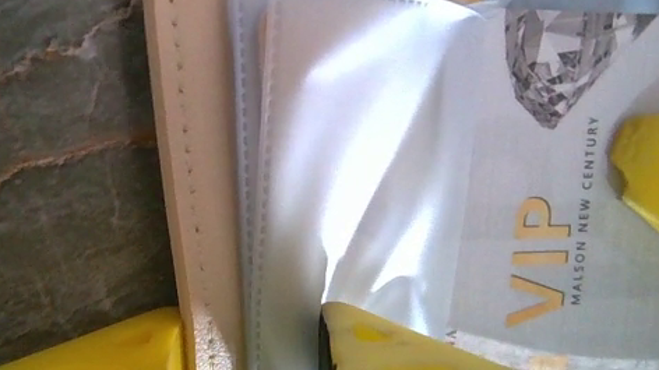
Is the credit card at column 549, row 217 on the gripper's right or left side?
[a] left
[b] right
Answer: [b] right
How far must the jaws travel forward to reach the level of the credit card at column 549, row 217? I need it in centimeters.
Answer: 2.4 cm
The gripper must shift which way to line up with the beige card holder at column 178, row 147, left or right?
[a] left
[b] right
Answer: [a] left
